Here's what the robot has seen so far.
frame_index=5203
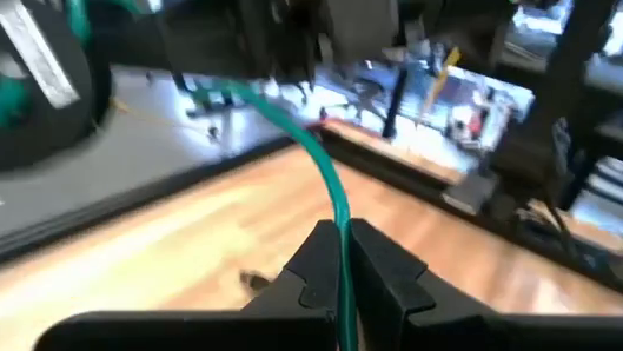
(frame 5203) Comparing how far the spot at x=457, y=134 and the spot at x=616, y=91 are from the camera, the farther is the spot at x=457, y=134.
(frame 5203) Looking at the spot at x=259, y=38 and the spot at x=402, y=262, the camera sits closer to the spot at x=402, y=262.
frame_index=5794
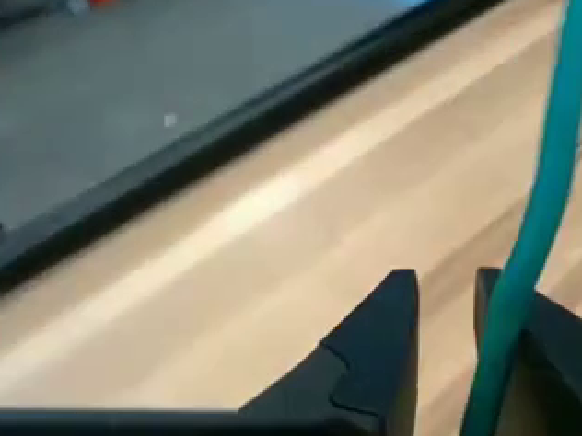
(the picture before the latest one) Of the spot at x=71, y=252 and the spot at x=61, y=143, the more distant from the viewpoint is the spot at x=71, y=252.
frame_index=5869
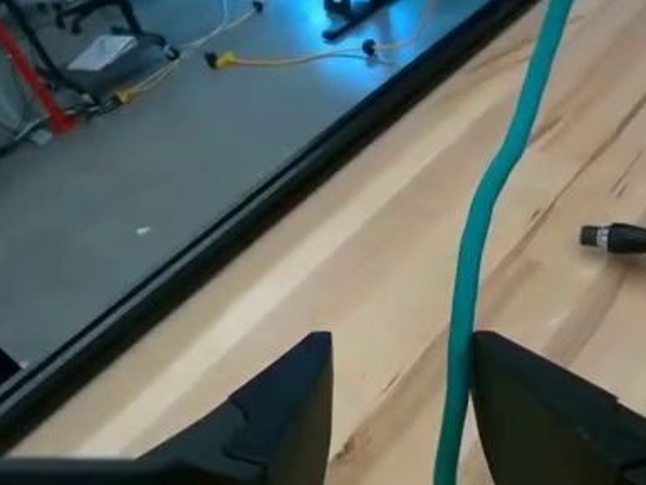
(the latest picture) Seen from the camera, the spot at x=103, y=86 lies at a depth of 2.946 meters.
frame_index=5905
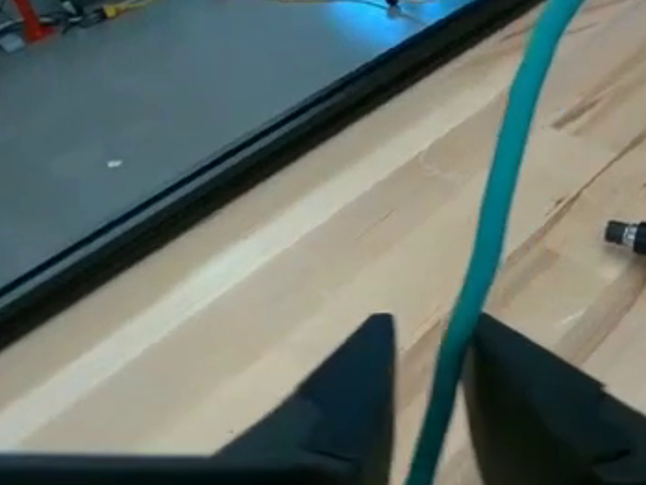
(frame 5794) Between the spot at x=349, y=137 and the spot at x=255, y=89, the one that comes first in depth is the spot at x=349, y=137.
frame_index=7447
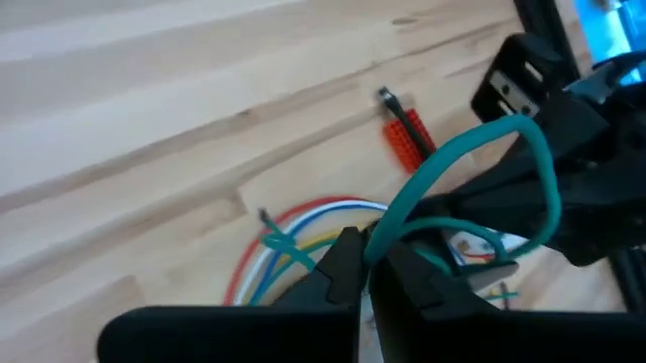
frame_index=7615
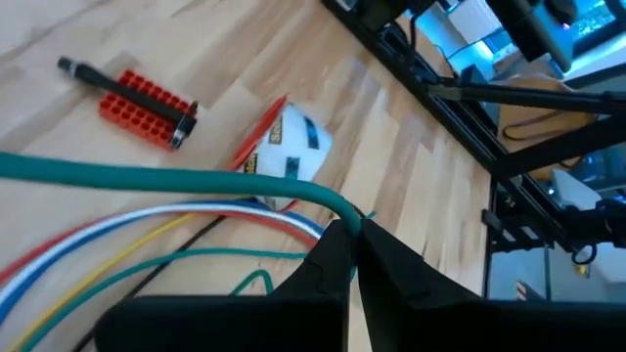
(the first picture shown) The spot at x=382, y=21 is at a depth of 0.098 meters.
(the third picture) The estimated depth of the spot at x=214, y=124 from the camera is 2.355 meters.
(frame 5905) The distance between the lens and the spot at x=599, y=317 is 0.245 meters.
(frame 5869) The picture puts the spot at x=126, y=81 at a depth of 2.990 meters.
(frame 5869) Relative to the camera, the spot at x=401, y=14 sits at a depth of 2.699 meters.
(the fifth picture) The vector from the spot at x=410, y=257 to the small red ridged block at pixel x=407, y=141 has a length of 0.312 meters.
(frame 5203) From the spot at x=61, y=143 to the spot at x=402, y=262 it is 0.121 meters.
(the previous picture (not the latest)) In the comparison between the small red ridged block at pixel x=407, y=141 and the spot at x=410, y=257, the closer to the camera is the spot at x=410, y=257.
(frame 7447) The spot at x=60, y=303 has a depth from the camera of 0.230 meters.
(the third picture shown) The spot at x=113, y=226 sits 1.965 meters from the camera.
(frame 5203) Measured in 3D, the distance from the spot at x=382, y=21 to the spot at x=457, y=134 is 3.429 meters.
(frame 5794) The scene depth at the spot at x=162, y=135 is 1.878 meters.
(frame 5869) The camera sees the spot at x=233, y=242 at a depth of 0.342 meters.
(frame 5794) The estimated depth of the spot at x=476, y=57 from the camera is 0.372 meters.
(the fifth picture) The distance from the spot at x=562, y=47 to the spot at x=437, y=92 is 0.296 meters.
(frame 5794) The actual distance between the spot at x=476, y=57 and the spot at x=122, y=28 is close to 2.410 meters.
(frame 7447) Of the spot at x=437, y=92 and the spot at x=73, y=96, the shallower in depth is the spot at x=73, y=96.
